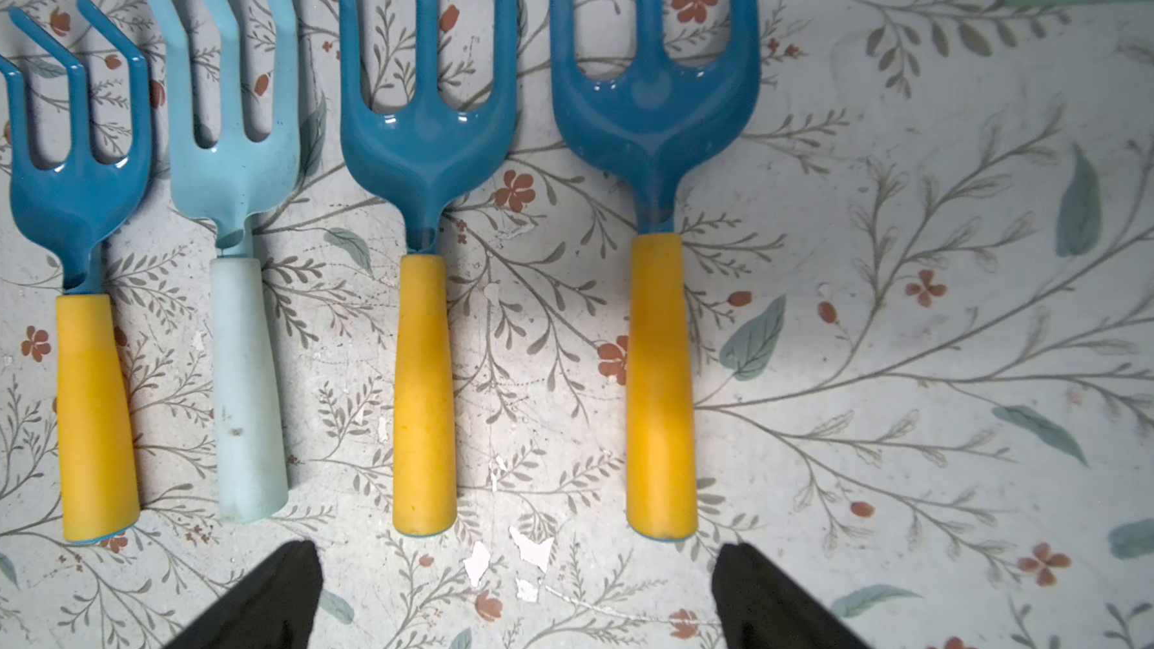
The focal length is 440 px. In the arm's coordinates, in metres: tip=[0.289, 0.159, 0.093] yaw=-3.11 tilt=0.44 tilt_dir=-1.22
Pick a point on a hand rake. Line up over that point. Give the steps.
Hand rake: at (645, 124)
Where the gripper would land: (557, 437)
Error right in the image ≈ 0.032 m
Error up in the image ≈ 0.114 m
Image right, in the arm's axes = (cos(yaw), sin(yaw)) = (cos(-3.11), sin(-3.11)) = (-1.000, -0.032)
Image up, in the arm's axes = (-sin(yaw), cos(yaw)) = (0.032, -1.000)
Move = error right · image right + error up · image up = 0.032 · (-1.000, -0.032) + 0.114 · (0.032, -1.000) = (-0.028, -0.115) m
Goal = tip + move = (0.289, 0.159) + (-0.028, -0.115) = (0.261, 0.044) m
Length of the move = √((-0.028)² + (-0.115)²) = 0.118 m
Lined up before moving (within 0.02 m)? 0.118 ≥ 0.02, so no
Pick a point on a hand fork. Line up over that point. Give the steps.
Hand fork: at (236, 178)
Where the gripper would land: (557, 437)
Error right in the image ≈ -0.138 m
Error up in the image ≈ 0.102 m
Image right, in the arm's axes = (cos(yaw), sin(yaw)) = (cos(-3.11), sin(-3.11)) = (-1.000, -0.032)
Image up, in the arm's axes = (-sin(yaw), cos(yaw)) = (0.032, -1.000)
Move = error right · image right + error up · image up = -0.138 · (-1.000, -0.032) + 0.102 · (0.032, -1.000) = (0.141, -0.098) m
Goal = tip + move = (0.289, 0.159) + (0.141, -0.098) = (0.430, 0.061) m
Length of the move = √(0.141² + (-0.098)²) = 0.172 m
Lined up before moving (within 0.02 m)? 0.172 ≥ 0.02, so no
